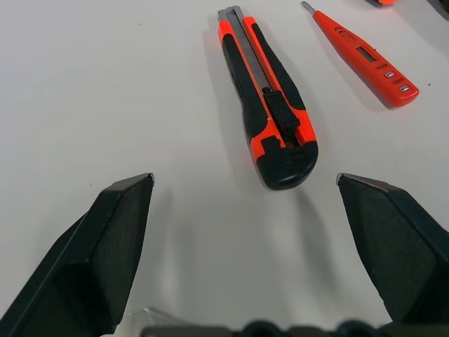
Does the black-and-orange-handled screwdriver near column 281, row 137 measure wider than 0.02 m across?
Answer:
Yes.
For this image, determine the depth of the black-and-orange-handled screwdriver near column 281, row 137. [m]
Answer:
0.15 m.
